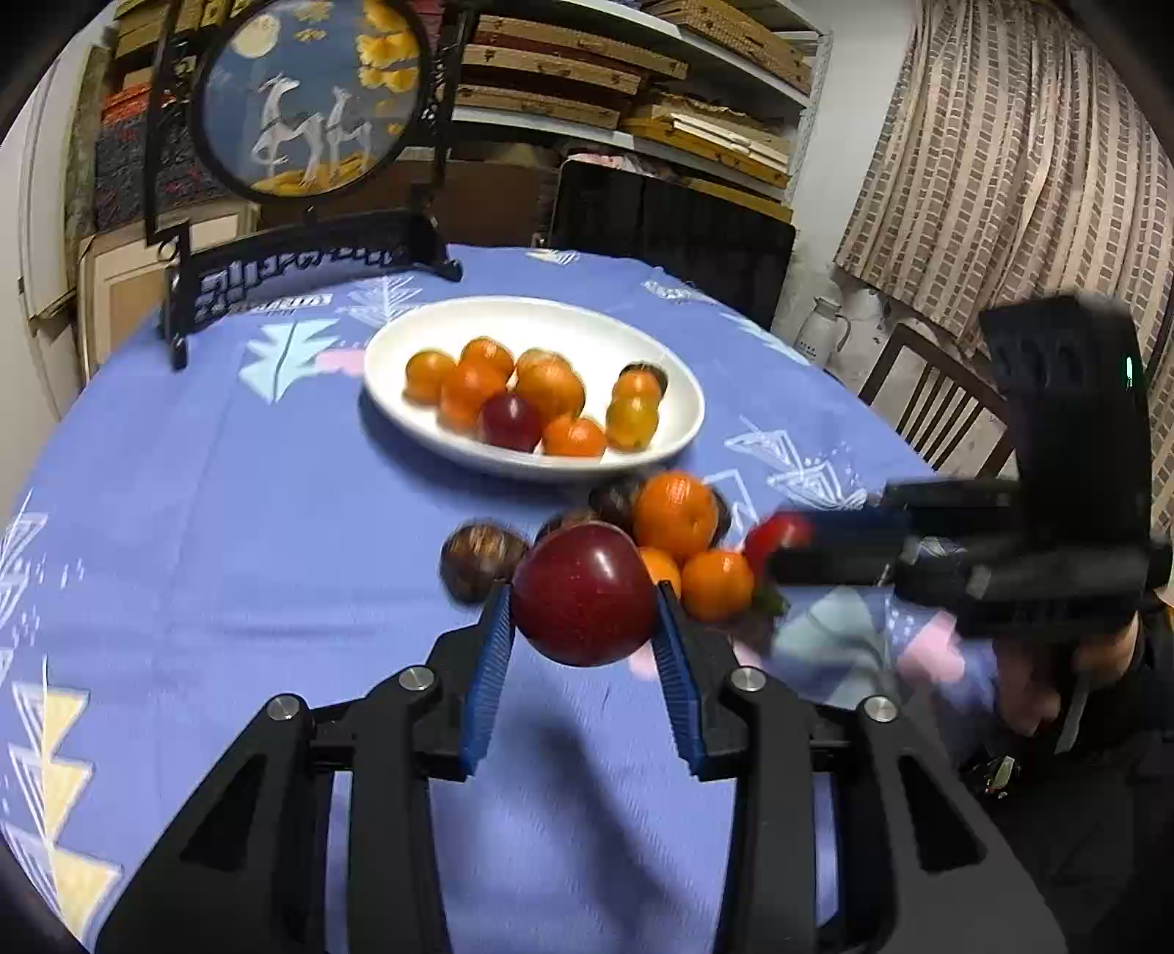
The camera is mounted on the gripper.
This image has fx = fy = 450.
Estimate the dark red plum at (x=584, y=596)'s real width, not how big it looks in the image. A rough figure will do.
36 mm
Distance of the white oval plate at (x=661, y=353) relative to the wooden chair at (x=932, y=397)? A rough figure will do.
717 mm
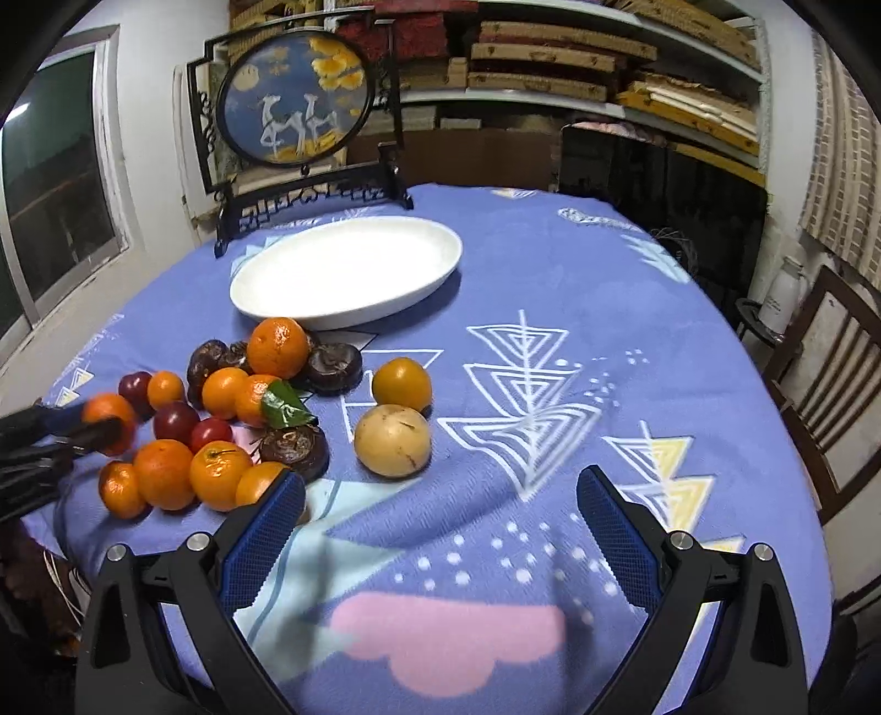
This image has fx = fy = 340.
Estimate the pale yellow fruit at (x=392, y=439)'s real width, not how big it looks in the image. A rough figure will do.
43 mm
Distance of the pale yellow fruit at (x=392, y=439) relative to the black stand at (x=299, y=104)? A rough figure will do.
650 mm
